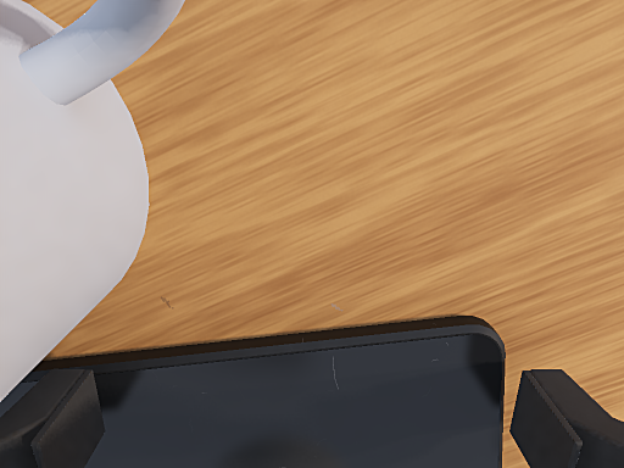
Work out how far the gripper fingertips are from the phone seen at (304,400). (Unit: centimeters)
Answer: 0.6 centimeters
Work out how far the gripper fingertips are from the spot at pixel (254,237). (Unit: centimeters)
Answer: 4.5 centimeters
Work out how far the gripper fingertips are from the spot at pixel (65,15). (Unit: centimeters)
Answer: 10.8 centimeters
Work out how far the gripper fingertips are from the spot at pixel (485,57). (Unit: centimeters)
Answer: 9.5 centimeters
